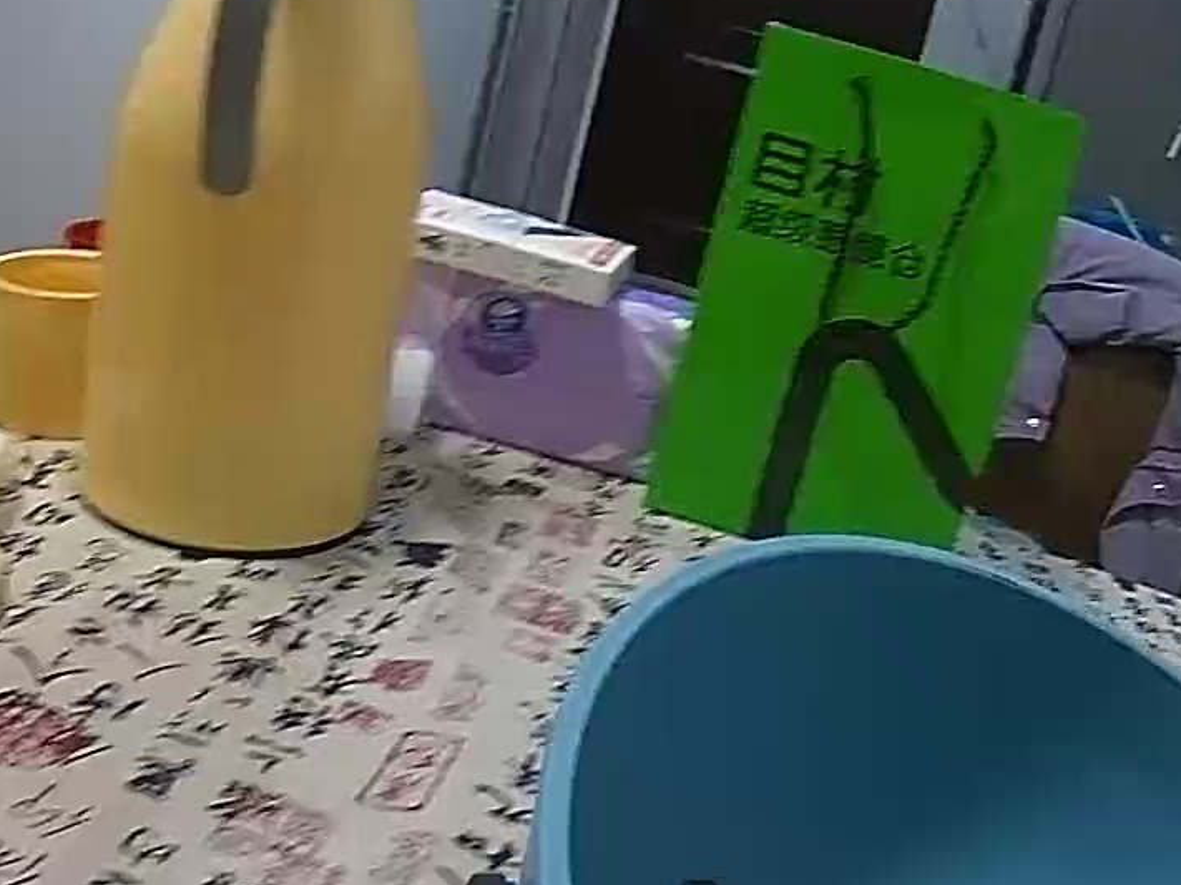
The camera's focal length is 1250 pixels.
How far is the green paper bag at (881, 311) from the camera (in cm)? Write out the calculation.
Actual size ~ 17.5 cm
Endpoints: (704, 264), (1018, 348)
Size in pixels = sqrt((1018 - 704)**2 + (348 - 264)**2) = 325 px
Distance = focal length * actual size / size in pixels = 1250 * 17.5 / 325 = 67.3 cm
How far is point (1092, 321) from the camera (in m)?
1.271
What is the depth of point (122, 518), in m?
0.530
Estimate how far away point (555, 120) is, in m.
4.503
